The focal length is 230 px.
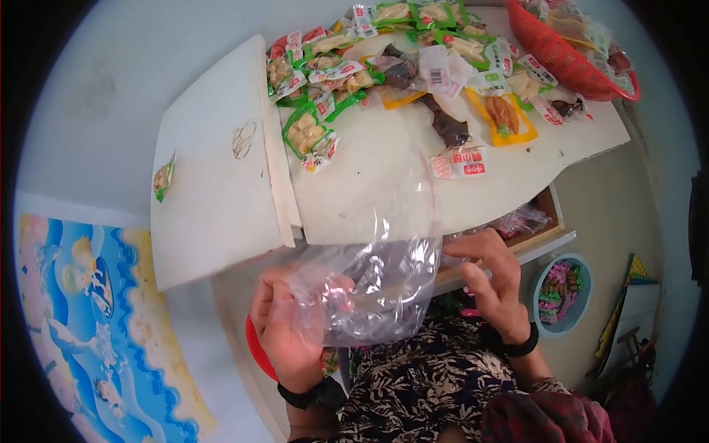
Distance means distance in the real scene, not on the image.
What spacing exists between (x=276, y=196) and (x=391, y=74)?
0.762 ft

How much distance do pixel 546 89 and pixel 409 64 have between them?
0.870 ft

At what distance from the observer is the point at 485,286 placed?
0.213 m

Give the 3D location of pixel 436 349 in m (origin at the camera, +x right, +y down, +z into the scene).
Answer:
(0.123, 0.200, 0.324)

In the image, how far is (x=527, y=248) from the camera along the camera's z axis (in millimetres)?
314

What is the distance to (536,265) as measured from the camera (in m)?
0.754

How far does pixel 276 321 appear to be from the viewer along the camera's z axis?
6.38 inches

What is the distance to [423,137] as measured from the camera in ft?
0.973

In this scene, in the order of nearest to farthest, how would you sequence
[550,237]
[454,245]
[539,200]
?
[454,245]
[550,237]
[539,200]

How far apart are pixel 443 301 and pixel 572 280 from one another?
2.681 feet

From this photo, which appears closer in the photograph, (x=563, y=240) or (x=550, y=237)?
(x=563, y=240)

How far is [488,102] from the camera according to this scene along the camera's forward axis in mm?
270

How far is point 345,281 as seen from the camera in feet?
0.567

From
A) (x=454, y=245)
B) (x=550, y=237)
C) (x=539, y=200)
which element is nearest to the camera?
(x=454, y=245)

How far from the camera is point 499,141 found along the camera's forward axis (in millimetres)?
268

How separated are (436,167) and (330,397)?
1.088 feet

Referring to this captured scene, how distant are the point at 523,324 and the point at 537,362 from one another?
8.8cm

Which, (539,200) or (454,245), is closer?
(454,245)

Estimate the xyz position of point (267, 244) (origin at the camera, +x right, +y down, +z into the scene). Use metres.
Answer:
(-0.101, 0.016, 0.229)

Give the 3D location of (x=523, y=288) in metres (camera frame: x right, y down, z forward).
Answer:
(0.737, 0.273, 0.825)

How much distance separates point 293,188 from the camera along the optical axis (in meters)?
0.335

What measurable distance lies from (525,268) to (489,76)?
32.62 inches
